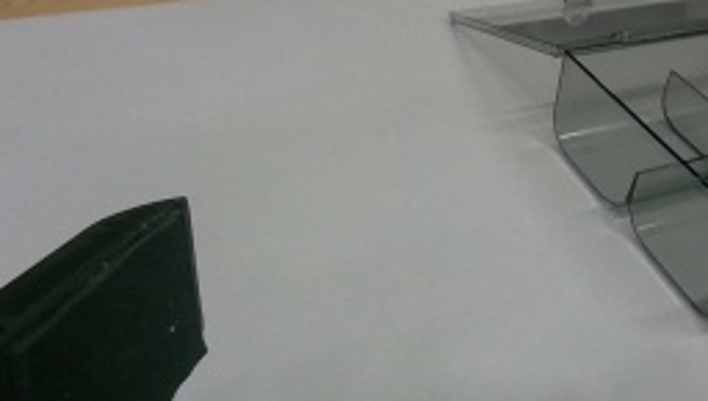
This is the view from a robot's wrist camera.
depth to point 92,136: 28.5 cm
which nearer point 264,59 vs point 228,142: Point 228,142
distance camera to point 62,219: 24.5 cm
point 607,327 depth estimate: 19.2 cm
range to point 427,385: 18.2 cm
